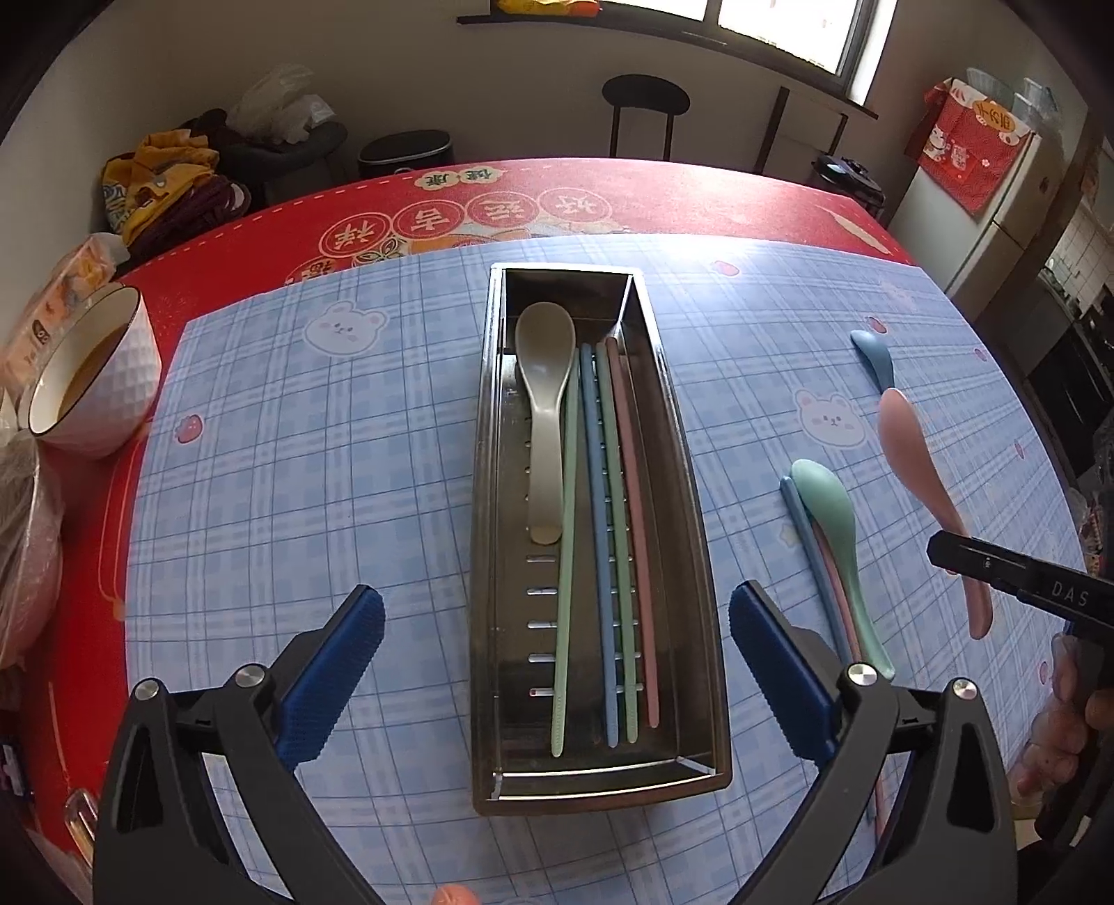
Question: After turning this image a quarter turn clockwise, is the green spoon at (821, 491) above or below the beige spoon at (543, 334)?
Answer: below

Question: Seen from the camera, in which direction would pushing the green spoon at (821, 491) sideways never bring it nearer to the beige spoon at (543, 334): left or right?
Answer: right

